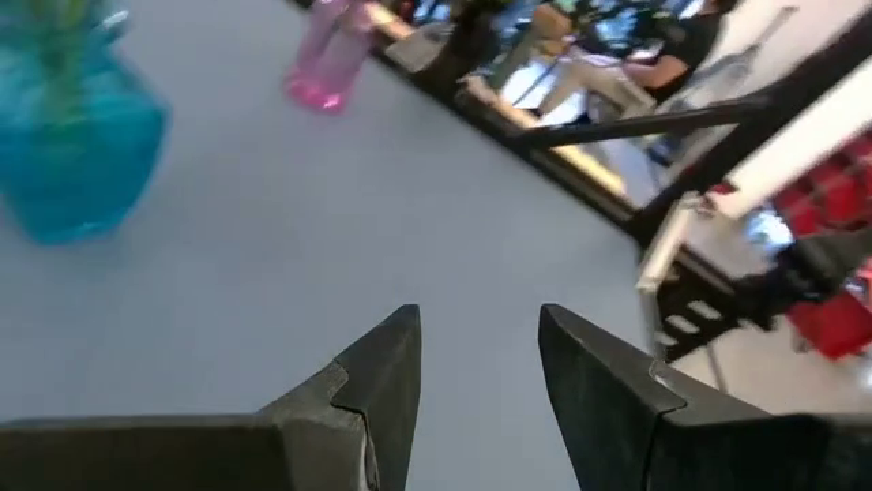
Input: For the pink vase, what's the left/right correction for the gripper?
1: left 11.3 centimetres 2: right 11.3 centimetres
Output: 1
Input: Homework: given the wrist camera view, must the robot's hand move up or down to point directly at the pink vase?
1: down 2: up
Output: 2
